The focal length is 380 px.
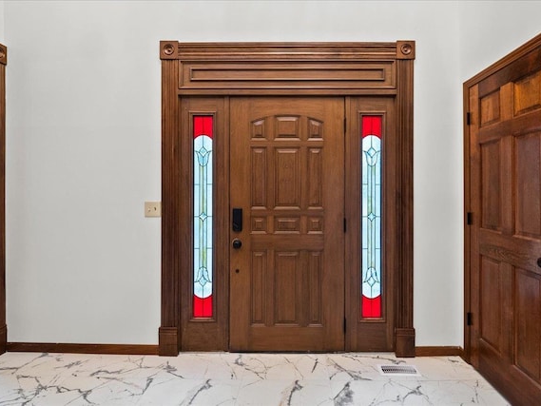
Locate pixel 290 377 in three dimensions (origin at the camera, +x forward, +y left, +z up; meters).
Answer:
(2.44, -0.13, -1.13)

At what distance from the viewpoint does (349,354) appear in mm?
2765

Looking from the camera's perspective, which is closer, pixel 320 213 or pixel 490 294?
pixel 490 294

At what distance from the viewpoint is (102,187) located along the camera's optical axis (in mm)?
2853

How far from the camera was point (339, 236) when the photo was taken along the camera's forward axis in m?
2.79

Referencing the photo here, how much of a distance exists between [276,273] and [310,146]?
98 cm

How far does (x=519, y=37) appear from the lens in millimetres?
2012

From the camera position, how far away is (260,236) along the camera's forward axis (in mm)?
2817

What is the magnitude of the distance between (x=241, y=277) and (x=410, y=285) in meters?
1.24

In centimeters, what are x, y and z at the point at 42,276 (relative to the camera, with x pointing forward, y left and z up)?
(289, 170, -55)

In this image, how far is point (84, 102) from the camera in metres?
2.86

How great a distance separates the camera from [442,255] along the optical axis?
8.97ft

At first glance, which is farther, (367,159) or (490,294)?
(367,159)

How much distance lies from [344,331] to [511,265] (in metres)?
1.22

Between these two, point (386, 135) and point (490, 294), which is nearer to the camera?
point (490, 294)

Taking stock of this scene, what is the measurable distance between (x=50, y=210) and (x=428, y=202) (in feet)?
9.19

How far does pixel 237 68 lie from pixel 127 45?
83 cm

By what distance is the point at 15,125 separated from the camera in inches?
114

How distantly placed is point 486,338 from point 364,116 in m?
1.72

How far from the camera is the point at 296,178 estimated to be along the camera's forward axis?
2805mm

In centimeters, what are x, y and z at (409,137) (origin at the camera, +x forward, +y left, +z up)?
(272, -101, 48)
